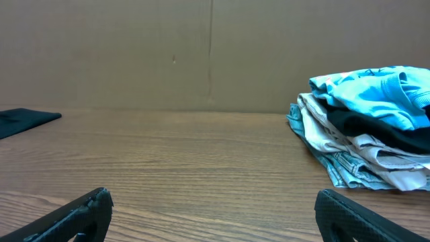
Q1. how far r the fingers from the T-shirt at [376, 90]
In millimetres, please. Digits only.
A1. 334

